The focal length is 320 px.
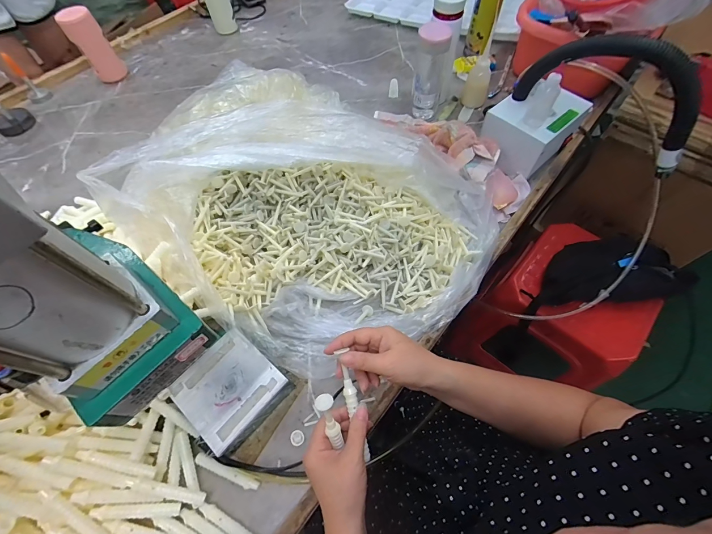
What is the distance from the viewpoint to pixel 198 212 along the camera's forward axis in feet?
1.859

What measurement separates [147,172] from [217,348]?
0.978 feet

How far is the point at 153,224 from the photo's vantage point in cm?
51.8

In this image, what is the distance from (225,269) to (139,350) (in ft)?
1.053

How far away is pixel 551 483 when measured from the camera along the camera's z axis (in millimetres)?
230

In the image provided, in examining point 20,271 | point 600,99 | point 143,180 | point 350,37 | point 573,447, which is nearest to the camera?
point 20,271

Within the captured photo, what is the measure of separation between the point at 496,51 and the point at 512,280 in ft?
2.165

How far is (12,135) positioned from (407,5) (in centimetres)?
114.4

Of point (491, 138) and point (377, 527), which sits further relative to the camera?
point (491, 138)

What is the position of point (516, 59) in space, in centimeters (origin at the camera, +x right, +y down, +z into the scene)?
(40.9, -53.0, 81.7)

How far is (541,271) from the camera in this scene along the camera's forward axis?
738 millimetres

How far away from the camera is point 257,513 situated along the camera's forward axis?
419mm

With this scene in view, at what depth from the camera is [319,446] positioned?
1.153 ft

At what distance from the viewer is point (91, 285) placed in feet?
0.610

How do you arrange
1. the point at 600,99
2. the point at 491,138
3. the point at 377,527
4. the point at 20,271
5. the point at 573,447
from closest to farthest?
the point at 20,271, the point at 573,447, the point at 377,527, the point at 491,138, the point at 600,99

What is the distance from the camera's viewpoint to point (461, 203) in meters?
0.594

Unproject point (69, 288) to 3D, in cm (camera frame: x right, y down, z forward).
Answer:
(-15.5, 1.1, 17.6)

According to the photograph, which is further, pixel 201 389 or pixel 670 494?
pixel 201 389

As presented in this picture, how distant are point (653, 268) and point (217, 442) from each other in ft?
2.704

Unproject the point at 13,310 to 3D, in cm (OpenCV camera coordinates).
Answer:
(-16.5, 2.1, 15.8)

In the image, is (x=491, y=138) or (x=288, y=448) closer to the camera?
(x=288, y=448)

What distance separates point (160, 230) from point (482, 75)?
73.6cm

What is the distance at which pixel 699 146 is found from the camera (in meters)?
0.594
